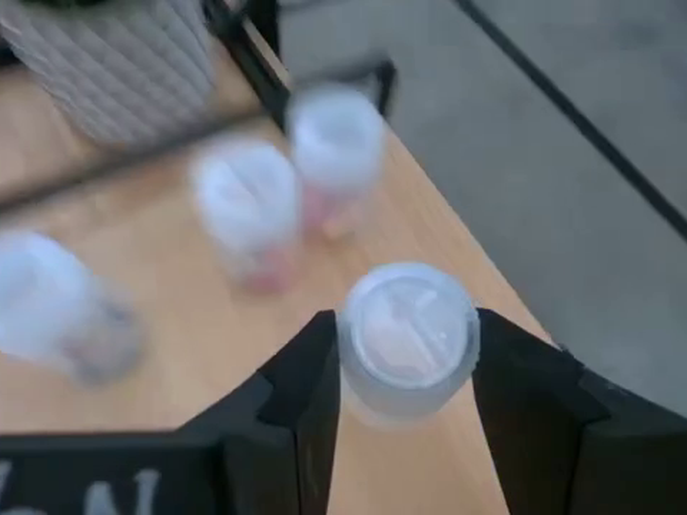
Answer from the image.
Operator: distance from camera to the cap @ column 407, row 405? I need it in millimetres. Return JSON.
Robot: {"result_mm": 110}
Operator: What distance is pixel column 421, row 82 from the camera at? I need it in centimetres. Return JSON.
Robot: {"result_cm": 153.2}
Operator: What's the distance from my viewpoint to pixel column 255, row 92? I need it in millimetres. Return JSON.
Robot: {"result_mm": 432}
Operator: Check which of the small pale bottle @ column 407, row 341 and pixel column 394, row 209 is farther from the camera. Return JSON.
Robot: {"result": "pixel column 394, row 209"}
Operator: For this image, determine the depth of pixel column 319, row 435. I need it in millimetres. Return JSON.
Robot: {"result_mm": 73}
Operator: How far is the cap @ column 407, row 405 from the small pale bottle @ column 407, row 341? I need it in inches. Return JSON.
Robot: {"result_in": 0.6}
